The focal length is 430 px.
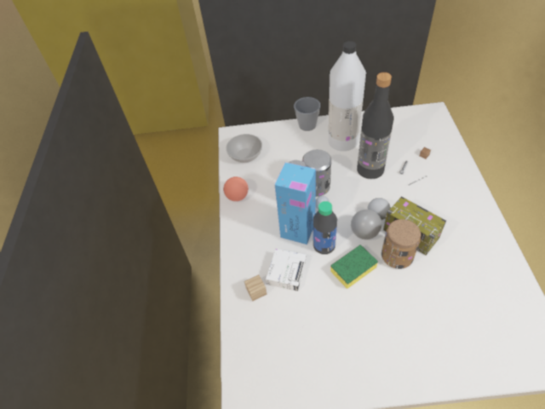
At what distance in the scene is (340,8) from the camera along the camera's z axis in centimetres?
133.3

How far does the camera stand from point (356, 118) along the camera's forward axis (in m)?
1.160

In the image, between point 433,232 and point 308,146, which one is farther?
point 308,146

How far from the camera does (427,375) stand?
852 mm

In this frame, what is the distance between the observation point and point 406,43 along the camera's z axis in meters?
1.446

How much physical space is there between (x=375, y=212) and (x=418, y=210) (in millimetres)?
98

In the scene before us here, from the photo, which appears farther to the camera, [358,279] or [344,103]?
[344,103]

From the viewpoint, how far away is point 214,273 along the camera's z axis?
196.9cm

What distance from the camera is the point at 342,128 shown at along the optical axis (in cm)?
117.9

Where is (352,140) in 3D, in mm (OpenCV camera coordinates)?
(227, -181, 1220)

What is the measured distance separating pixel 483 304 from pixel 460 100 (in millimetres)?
1948

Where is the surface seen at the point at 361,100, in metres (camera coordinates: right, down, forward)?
(0.232, -0.272, 1.128)

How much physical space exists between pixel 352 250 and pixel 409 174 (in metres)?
0.312

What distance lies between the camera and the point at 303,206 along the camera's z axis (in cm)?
94.3

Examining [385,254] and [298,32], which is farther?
[298,32]

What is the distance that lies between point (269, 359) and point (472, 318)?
0.436 m

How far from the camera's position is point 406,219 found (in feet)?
3.259

